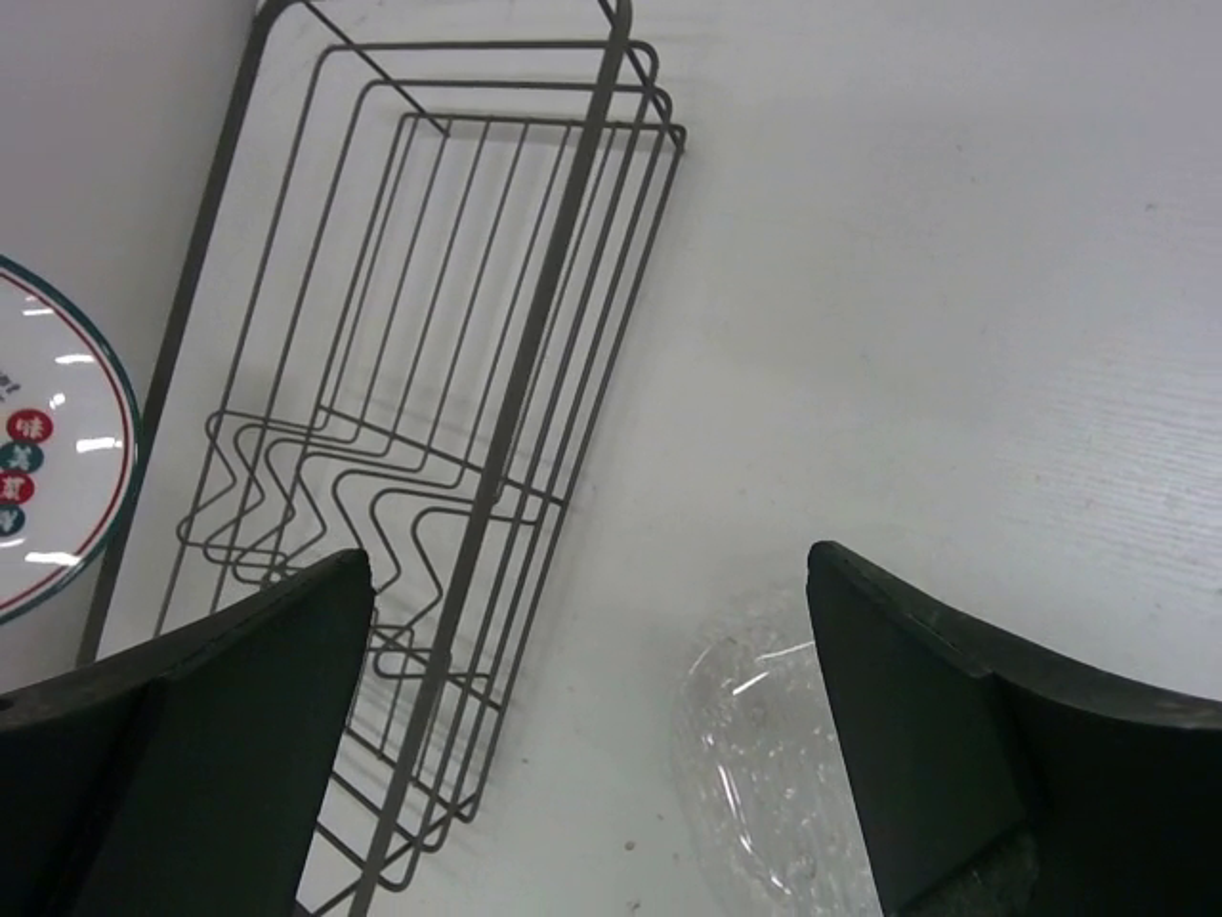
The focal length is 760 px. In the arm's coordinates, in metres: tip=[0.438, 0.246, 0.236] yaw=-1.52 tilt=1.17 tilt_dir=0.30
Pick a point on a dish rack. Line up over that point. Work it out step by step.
Dish rack: at (396, 363)
Going straight down, the gripper lands at: (848, 597)
Error right in the image ≈ -0.264 m
Error up in the image ≈ 0.155 m
Image right, in the arm's axes = (cos(yaw), sin(yaw)) = (cos(-1.52), sin(-1.52)) = (0.051, -0.999)
Image up, in the arm's axes = (-sin(yaw), cos(yaw)) = (0.999, 0.051)
Move = error right × image right + error up × image up = -0.264 × (0.051, -0.999) + 0.155 × (0.999, 0.051) = (0.141, 0.272) m
Target = tip + move = (0.438, 0.246) + (0.141, 0.272) = (0.579, 0.518) m
Length of the move = √(0.141² + 0.272²) = 0.306 m
Lined up already (within 0.02 m)? 0.306 ≥ 0.02, so no
